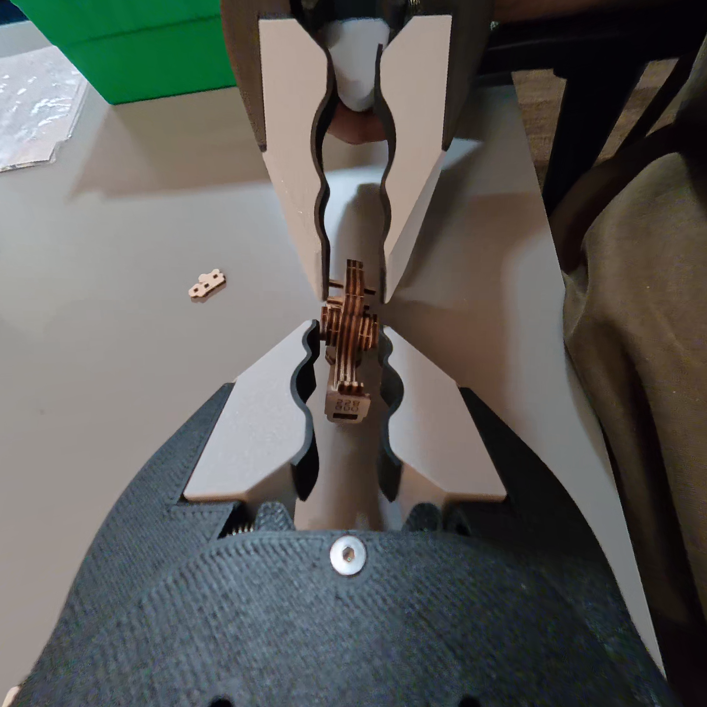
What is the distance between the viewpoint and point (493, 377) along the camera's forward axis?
0.164m

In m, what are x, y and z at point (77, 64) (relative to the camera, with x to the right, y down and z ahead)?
(-0.255, -0.268, 0.275)

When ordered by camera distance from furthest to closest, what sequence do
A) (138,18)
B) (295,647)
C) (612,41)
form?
(138,18)
(612,41)
(295,647)

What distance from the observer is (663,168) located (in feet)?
0.539

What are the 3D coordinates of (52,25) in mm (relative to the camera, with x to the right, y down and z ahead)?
(-252, -274, 248)

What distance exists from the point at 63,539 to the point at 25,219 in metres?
0.277

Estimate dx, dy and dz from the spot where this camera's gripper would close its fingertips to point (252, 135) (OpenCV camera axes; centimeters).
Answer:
(-9.0, -18.0, 11.2)

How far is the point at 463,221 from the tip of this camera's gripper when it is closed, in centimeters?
11.9

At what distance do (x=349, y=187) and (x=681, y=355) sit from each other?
21.5cm

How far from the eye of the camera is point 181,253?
0.226 meters

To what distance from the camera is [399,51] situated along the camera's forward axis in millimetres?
107

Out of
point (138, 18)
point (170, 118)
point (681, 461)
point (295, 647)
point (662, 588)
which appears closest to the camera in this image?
point (295, 647)

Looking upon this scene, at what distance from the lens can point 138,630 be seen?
1.65 inches

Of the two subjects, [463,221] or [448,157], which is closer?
[463,221]

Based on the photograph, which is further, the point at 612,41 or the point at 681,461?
the point at 612,41

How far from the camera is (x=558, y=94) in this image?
1249mm

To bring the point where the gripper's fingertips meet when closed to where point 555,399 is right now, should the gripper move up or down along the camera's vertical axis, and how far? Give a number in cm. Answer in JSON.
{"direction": "down", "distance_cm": 3.9}

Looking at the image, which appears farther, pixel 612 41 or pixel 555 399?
pixel 612 41

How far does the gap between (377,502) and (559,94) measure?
1822 mm

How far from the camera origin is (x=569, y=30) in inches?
8.09

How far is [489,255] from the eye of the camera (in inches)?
7.54

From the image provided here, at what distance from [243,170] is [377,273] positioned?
0.518 ft

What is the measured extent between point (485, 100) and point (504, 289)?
0.586 ft

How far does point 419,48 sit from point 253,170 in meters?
0.184

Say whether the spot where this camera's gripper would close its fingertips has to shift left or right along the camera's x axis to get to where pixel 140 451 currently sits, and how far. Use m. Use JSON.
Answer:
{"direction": "left", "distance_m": 0.126}

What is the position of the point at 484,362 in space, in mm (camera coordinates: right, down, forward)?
(74, 5, 168)

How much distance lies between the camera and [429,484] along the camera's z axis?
0.065m
